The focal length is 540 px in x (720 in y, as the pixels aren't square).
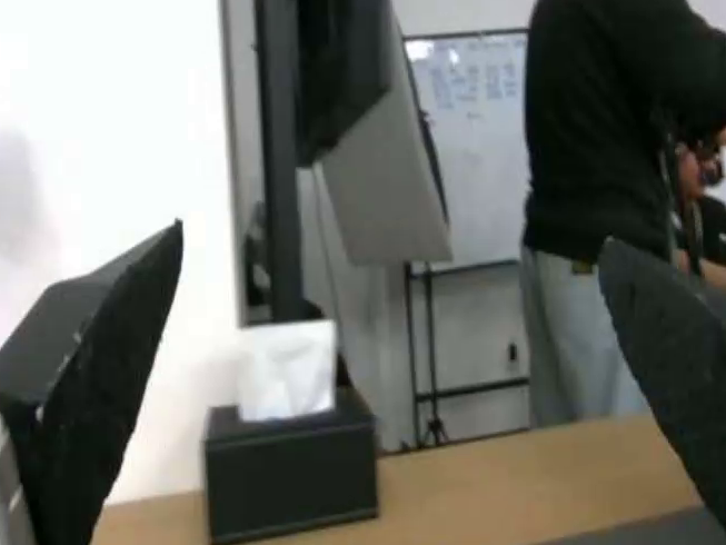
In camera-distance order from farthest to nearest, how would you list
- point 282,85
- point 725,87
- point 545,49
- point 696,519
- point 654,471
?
point 545,49
point 725,87
point 282,85
point 654,471
point 696,519

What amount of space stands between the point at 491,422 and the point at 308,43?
244.8 cm

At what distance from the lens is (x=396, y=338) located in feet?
10.277

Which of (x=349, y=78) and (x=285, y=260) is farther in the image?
(x=285, y=260)

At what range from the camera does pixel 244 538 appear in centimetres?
60.2

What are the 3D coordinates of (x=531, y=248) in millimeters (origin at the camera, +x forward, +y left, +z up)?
(1457, -451, 49)

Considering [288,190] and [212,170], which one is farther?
[288,190]

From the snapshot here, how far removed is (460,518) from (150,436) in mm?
423

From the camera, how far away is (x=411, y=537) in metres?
0.593

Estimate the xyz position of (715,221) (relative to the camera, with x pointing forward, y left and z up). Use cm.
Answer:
(215.7, -139.4, 15.1)

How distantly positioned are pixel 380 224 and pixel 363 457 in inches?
56.31

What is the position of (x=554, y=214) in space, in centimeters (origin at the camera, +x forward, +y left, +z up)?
(136.4, -47.8, 11.1)

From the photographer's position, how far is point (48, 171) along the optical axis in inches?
27.75

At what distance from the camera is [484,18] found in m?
2.907

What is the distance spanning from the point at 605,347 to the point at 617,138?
1.217 ft

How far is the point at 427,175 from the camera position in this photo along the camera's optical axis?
1.831 metres

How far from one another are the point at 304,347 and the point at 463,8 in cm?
255.3

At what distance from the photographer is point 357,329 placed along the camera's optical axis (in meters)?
3.090

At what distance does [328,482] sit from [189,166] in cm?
37.2

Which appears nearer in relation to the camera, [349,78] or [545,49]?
[349,78]

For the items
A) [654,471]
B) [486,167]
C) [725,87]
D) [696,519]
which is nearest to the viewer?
[696,519]

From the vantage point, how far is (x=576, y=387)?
1.363 metres

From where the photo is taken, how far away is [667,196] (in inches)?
51.72
